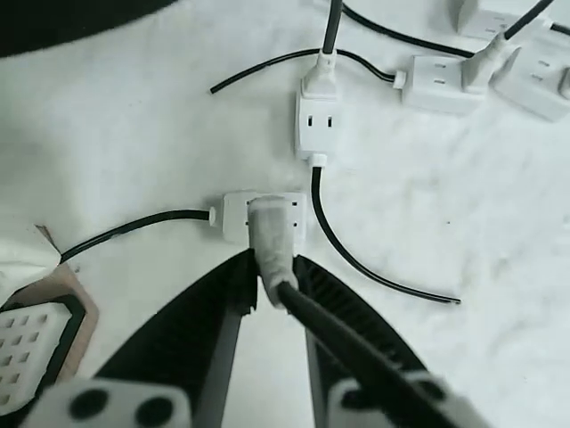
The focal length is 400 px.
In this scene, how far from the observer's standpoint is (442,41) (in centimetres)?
28.1

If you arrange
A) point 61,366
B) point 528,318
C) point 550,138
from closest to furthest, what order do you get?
point 61,366 < point 528,318 < point 550,138

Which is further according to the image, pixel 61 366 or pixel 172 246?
pixel 172 246

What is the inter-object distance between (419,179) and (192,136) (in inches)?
5.77

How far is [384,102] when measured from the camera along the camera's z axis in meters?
0.270

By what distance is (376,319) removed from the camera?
0.101 m

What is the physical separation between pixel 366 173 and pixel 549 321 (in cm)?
13.3

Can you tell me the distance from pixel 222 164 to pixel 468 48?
0.610 feet

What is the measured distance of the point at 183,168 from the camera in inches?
9.98

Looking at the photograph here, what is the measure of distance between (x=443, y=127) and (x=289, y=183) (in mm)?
108

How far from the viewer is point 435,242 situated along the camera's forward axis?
0.241 meters

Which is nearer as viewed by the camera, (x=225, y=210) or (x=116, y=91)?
(x=225, y=210)

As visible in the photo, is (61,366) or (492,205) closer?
(61,366)

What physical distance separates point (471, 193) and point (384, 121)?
7.0 cm

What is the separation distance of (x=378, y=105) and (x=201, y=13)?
146 millimetres

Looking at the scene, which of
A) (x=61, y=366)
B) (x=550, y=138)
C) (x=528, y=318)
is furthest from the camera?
(x=550, y=138)

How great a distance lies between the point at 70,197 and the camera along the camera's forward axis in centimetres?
24.6

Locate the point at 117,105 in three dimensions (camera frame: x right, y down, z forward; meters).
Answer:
(-0.107, -0.068, 0.267)

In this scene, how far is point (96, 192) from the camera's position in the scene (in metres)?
0.247

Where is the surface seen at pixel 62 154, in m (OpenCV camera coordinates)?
(-0.136, -0.034, 0.254)

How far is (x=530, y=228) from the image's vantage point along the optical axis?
0.243m

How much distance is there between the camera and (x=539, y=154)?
10.13 inches

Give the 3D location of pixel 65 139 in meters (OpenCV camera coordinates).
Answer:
(-0.136, -0.044, 0.258)
